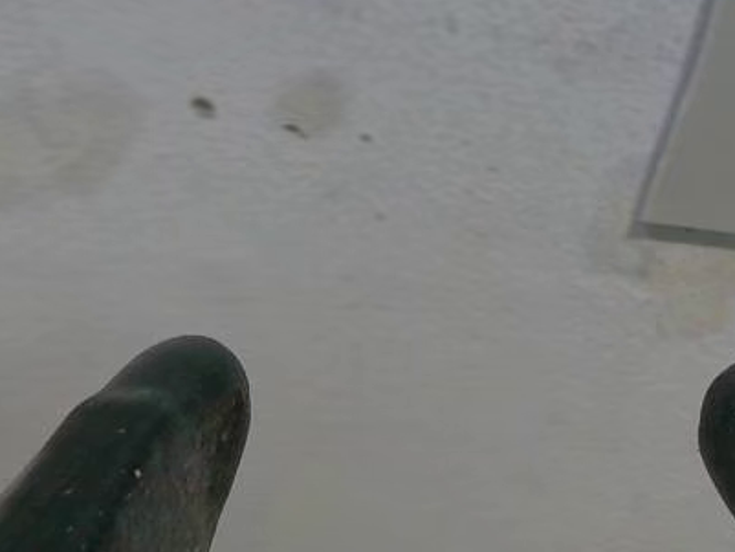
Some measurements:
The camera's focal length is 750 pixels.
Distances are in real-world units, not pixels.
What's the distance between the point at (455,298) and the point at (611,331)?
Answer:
3.2in
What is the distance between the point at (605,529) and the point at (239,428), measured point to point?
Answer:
14.4in
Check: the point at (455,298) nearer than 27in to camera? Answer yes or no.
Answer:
yes
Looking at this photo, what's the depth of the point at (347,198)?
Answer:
12.6in
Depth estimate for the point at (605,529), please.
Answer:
16.1in
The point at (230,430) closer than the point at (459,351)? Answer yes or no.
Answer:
yes
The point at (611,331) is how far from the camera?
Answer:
13.9in
